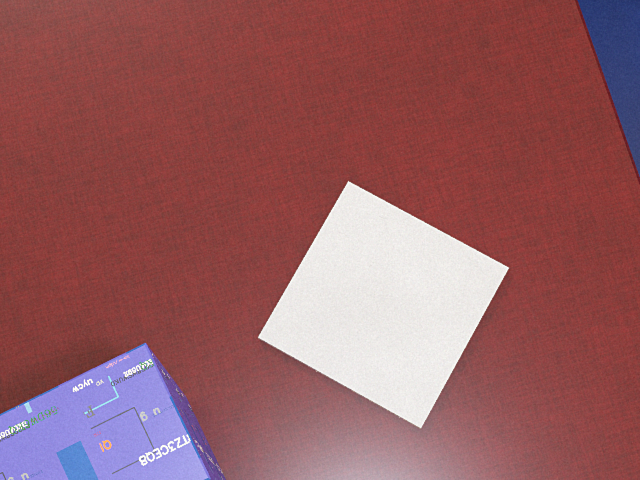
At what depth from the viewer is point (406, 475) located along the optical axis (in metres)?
0.771

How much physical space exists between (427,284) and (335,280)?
47mm

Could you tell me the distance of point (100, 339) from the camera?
0.789m

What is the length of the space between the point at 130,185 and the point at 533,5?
23.4 centimetres

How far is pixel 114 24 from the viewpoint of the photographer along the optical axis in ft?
2.718

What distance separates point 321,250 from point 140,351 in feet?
0.634

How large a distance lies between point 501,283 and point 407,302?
5.0 cm

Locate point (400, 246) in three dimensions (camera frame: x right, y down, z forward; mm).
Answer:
(41, 3, 794)

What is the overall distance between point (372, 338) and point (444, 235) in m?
0.065

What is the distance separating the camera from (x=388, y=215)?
79.7 cm

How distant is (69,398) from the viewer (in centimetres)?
61.5

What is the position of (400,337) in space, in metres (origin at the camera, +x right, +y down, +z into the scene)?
(0.041, 0.049, 0.783)

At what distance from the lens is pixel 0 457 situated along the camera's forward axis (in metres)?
0.610

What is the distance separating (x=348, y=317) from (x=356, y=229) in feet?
0.151

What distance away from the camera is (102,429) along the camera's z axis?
612 millimetres

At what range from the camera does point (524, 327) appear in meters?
0.788

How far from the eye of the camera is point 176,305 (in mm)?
793

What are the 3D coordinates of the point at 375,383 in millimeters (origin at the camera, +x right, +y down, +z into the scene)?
(28, 72, 778)
